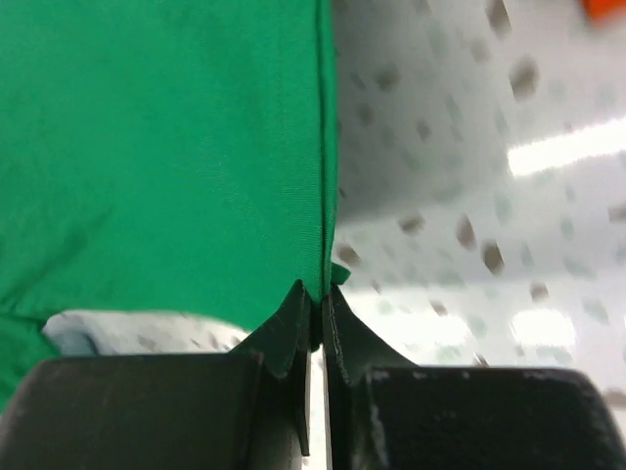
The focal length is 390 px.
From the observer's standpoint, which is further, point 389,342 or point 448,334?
point 389,342

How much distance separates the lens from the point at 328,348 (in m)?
0.08

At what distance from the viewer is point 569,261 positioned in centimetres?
23.3

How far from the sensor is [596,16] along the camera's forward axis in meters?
0.21

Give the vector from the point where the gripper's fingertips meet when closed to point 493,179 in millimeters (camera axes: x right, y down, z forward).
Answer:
(114, -58, 101)

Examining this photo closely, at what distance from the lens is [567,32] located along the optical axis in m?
0.22

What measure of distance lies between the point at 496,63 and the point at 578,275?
0.461ft

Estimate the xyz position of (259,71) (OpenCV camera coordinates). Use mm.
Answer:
(-41, -112, 255)

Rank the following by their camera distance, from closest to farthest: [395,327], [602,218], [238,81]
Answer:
[602,218] → [238,81] → [395,327]

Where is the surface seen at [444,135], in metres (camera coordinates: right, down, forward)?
(0.085, -0.072, 0.263)

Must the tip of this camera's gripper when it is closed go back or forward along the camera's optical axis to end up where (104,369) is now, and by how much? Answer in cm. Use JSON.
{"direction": "back", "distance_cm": 11.6}

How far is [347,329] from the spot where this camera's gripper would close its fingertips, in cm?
5.7

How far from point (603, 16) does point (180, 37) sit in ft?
0.86

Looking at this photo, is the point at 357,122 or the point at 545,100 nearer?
the point at 545,100

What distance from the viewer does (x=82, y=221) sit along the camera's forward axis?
0.33 m

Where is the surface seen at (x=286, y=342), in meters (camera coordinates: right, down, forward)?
(-0.008, 0.022, 0.085)

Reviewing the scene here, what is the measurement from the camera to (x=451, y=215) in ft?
0.88

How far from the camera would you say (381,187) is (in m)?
0.29

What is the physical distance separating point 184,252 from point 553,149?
0.857 feet

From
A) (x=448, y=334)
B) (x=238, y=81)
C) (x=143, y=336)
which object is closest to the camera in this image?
(x=238, y=81)

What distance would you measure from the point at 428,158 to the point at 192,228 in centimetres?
18.1

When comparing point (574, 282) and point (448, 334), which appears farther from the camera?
point (448, 334)

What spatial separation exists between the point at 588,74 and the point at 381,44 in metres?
0.13

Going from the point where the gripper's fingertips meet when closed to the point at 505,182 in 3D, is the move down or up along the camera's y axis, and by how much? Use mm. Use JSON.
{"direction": "up", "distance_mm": 55}

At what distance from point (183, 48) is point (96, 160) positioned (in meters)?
0.12

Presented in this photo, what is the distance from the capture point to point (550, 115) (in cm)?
22.7

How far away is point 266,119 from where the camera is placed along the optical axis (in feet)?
0.84
